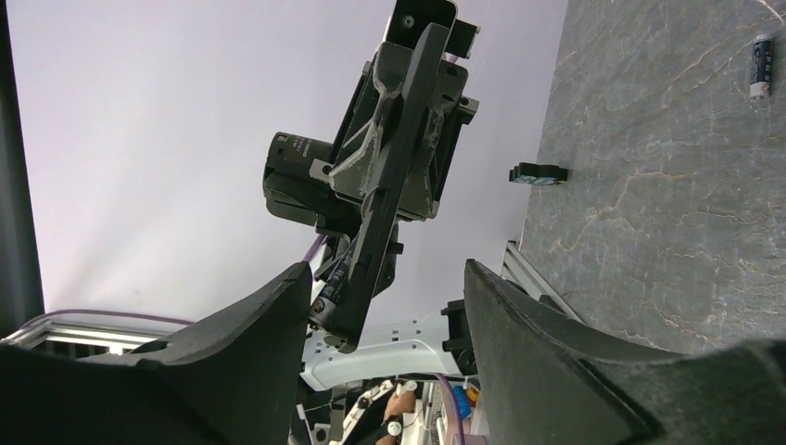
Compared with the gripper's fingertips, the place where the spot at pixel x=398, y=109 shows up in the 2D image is higher.
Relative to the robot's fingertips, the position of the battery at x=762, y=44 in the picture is higher.
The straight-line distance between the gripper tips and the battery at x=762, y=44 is 12.3 inches.
